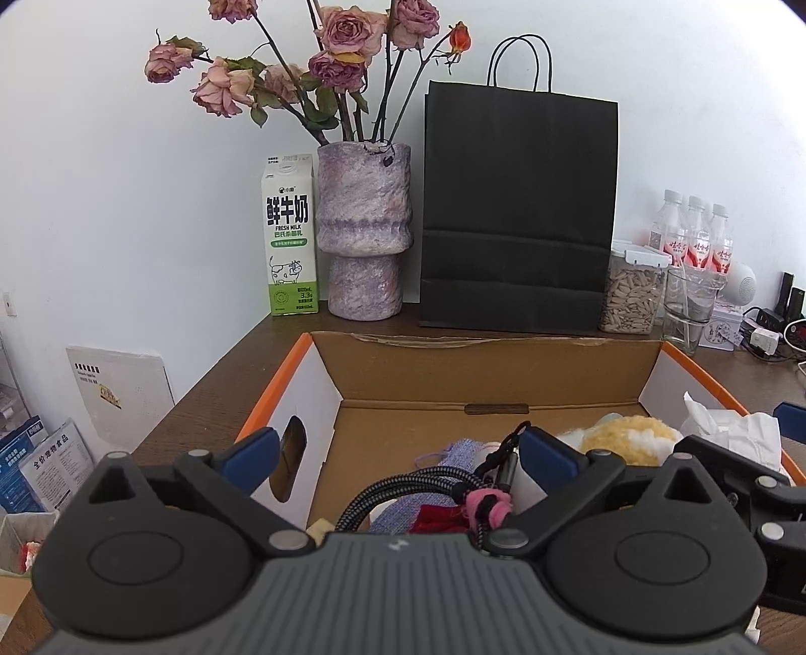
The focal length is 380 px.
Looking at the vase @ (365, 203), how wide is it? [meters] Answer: 0.125 m
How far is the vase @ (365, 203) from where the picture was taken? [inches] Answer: 17.6 in
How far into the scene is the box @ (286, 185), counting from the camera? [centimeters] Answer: 47.3 cm
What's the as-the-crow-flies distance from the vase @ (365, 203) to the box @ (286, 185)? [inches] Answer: 4.9 in
